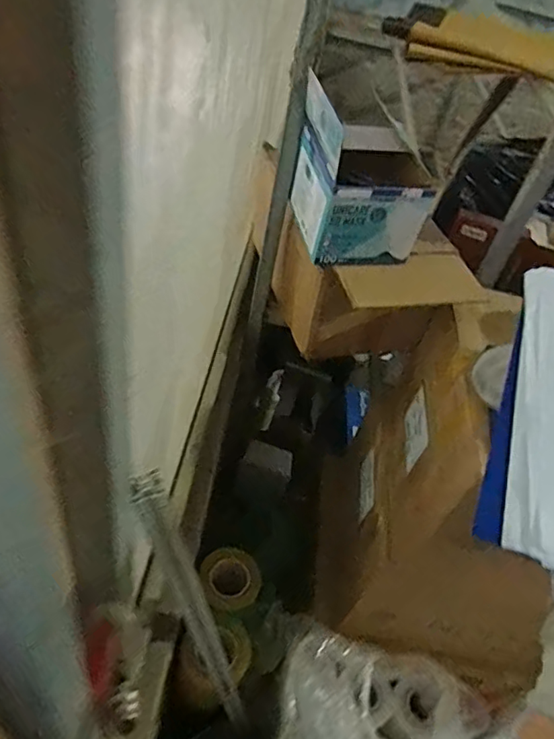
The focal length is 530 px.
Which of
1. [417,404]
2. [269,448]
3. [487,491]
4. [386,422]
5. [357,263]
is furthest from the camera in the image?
[269,448]

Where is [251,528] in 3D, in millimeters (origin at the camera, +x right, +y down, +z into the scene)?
(-60, 367, 1234)

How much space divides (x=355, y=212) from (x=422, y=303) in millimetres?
183

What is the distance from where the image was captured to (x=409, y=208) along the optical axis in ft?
2.643

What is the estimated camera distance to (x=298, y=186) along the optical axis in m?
0.905

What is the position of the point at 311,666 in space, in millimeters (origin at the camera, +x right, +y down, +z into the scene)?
(55, 468, 842)

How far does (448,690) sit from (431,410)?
542mm

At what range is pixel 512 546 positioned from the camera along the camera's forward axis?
15.75 inches

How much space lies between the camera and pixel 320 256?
839 millimetres

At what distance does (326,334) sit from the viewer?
3.278ft

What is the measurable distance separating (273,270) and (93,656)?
2.420 ft

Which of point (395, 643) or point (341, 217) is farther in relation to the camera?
point (395, 643)

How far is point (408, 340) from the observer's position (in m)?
1.125

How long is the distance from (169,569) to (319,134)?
0.666 m

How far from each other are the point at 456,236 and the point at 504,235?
19.7 centimetres

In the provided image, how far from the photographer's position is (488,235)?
1.106 m

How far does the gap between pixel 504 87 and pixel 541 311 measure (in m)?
0.946

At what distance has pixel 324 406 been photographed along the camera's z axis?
1841mm

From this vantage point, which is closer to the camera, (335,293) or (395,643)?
(335,293)

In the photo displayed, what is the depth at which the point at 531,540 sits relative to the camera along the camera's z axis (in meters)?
0.398

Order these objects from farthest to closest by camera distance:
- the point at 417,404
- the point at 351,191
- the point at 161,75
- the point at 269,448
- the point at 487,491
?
the point at 269,448, the point at 417,404, the point at 351,191, the point at 487,491, the point at 161,75

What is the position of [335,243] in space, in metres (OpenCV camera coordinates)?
(0.091, -0.195, 0.826)
